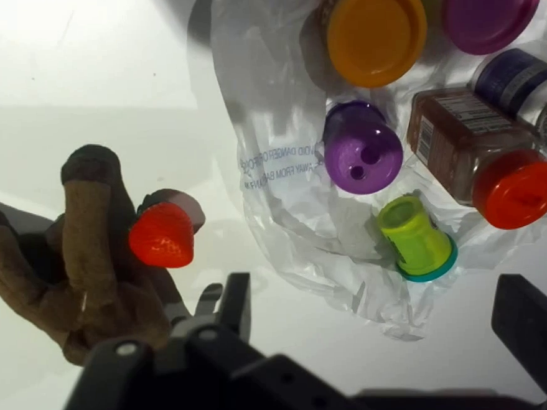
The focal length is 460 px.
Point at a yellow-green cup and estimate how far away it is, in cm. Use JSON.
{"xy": [417, 240], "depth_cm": 34.4}
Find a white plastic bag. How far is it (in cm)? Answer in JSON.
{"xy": [323, 249], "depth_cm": 30.0}
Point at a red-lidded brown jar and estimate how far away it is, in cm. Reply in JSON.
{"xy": [467, 148], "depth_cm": 25.5}
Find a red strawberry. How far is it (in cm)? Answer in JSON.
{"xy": [162, 236], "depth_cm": 29.9}
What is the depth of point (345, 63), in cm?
23.1
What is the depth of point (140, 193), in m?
0.319
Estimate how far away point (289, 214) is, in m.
0.286
